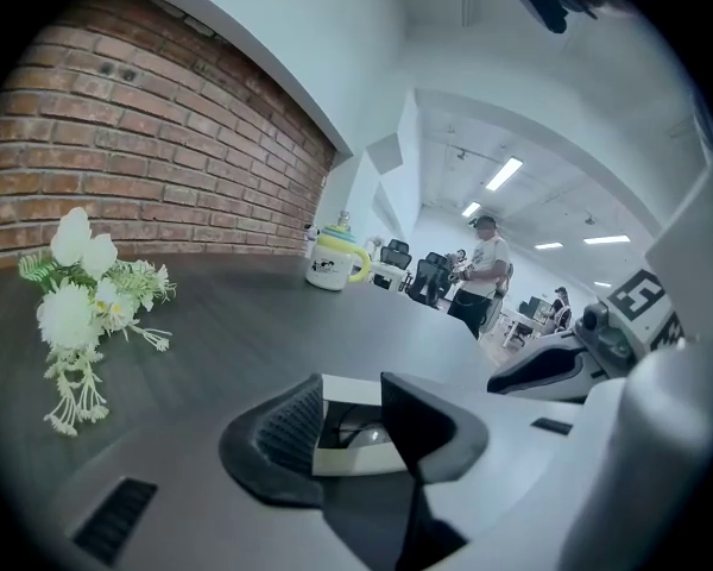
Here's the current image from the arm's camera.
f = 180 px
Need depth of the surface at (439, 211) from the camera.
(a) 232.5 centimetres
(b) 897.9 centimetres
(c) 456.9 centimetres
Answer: c
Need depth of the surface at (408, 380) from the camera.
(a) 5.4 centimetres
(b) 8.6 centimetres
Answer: b
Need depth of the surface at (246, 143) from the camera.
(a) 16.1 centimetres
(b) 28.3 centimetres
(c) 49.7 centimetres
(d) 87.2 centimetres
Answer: c
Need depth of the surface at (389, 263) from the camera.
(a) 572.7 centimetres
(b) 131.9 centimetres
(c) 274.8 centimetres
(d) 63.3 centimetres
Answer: c
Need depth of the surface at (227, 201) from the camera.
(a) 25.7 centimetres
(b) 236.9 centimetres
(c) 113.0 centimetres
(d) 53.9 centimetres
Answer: d
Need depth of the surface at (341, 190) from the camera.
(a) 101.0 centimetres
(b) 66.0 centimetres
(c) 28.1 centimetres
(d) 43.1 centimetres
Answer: a
